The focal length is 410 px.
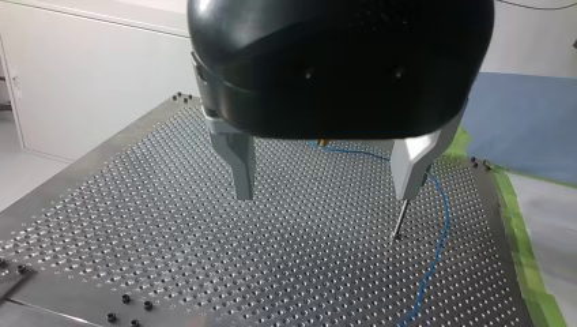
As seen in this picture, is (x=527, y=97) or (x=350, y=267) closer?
(x=350, y=267)

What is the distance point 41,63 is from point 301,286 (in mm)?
1686

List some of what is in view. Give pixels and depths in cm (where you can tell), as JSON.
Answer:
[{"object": "blue cable", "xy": [447, 217]}, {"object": "thin post", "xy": [400, 220], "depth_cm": 69.3}]

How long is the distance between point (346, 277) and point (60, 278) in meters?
0.382

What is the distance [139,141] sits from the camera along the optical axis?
2.819ft

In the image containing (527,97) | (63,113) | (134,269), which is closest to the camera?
(134,269)

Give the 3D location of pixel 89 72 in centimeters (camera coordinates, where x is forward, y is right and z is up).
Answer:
(169.5, -83.2, 42.2)

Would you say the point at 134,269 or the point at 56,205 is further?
the point at 56,205

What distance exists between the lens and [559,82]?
4.309ft

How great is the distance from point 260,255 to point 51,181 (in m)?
0.381

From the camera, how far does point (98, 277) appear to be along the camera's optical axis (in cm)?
53.9

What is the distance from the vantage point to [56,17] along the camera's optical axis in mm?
1595

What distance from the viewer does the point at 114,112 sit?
176.5cm

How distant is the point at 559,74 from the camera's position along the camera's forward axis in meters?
1.468

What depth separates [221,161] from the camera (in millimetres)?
841

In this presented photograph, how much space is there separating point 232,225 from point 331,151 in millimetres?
362

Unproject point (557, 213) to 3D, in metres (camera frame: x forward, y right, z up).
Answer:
(0.865, 0.550, -0.077)

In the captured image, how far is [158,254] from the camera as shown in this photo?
23.21 inches
